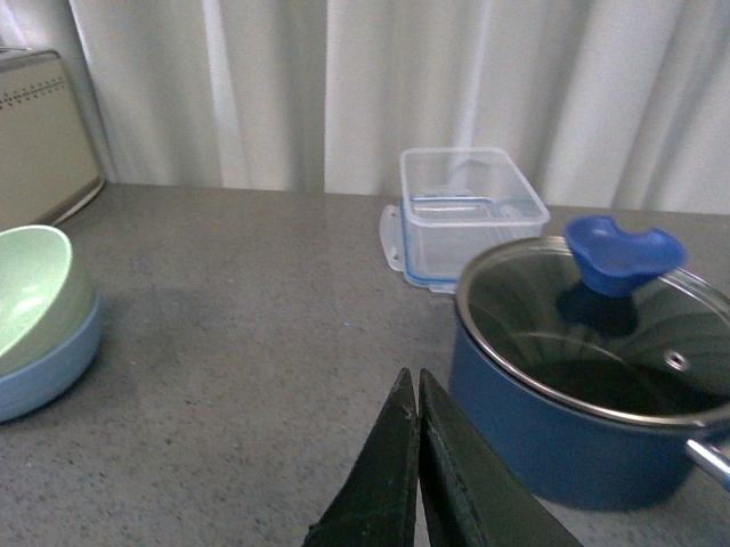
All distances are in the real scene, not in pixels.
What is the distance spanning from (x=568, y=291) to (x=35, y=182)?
1.874 ft

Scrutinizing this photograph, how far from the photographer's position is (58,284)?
28.6 centimetres

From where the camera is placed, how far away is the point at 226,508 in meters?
0.259

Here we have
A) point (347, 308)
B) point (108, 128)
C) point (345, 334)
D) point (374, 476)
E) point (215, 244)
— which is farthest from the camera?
point (108, 128)

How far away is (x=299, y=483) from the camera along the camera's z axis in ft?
0.893

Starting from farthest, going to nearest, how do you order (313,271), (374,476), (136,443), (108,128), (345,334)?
(108,128) > (313,271) > (345,334) > (136,443) > (374,476)

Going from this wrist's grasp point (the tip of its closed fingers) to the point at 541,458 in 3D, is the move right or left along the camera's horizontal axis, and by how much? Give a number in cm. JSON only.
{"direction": "right", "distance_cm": 8.7}

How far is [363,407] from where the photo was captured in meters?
0.322

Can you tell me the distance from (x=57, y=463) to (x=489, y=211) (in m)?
0.510

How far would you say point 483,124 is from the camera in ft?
1.861

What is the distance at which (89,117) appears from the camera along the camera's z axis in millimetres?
610

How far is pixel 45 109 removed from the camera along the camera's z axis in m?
0.527

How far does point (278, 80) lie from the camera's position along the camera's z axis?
0.560 m

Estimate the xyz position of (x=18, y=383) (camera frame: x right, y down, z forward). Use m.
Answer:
(-0.212, 0.064, 0.274)

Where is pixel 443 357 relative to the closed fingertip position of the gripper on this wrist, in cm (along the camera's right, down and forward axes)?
(5.5, 4.1, 26.7)

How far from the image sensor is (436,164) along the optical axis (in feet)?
1.980

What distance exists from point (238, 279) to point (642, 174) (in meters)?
0.544

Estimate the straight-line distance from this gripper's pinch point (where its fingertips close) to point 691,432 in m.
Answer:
0.181

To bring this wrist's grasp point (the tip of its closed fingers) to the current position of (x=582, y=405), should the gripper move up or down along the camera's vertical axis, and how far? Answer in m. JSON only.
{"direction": "down", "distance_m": 0.036}

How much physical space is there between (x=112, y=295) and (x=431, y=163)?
0.408 m

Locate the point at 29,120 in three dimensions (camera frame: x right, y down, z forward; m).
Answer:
(-0.379, -0.179, 0.506)

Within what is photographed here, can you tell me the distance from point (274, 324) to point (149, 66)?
0.402m

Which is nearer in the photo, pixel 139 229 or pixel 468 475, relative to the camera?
pixel 468 475

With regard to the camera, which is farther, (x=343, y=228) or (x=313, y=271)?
(x=343, y=228)

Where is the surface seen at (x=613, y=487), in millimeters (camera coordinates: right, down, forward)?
(131, 111, 239)

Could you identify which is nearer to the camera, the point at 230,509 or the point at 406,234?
the point at 230,509

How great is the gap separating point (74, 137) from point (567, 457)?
649mm
